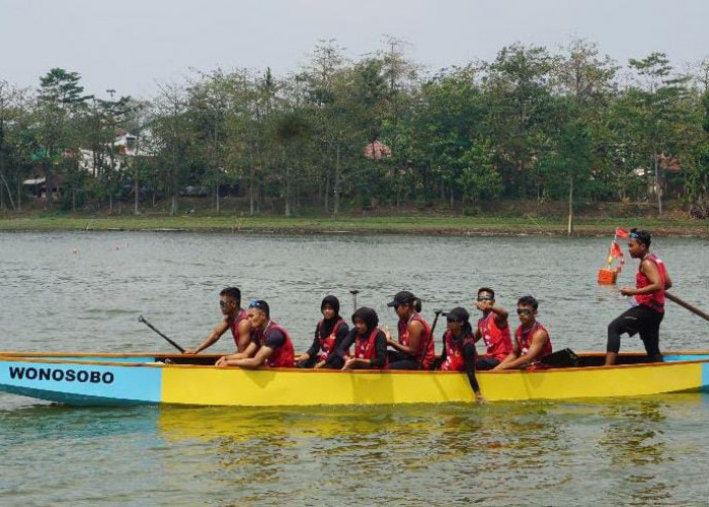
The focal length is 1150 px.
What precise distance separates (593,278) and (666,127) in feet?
107

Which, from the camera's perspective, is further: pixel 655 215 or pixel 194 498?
pixel 655 215

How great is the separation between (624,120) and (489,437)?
63.9 metres

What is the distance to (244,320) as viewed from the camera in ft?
51.8

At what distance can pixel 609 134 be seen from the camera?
76.1 m

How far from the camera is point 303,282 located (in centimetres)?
4084

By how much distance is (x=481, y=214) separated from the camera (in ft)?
257

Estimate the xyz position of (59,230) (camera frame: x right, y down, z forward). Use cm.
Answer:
(-1986, -153, 7712)

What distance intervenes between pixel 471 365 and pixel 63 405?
579 cm

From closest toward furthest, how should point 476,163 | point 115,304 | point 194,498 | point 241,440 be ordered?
point 194,498
point 241,440
point 115,304
point 476,163

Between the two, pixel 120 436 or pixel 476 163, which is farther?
pixel 476 163

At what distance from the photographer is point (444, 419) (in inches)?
629

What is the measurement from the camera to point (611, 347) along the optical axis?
55.2 ft

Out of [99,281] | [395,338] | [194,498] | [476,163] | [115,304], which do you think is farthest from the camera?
[476,163]

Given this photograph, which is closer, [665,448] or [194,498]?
[194,498]

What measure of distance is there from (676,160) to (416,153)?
17316 millimetres

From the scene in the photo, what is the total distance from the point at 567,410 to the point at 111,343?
39.6ft

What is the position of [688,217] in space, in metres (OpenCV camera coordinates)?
(21.23, -2.29, 72.94)

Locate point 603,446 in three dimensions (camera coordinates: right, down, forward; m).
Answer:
(3.27, 2.53, 15.05)

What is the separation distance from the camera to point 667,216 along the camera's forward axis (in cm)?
7344

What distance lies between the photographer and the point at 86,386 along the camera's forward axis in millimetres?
15508

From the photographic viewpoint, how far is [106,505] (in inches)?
480

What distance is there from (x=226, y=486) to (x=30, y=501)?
6.92ft
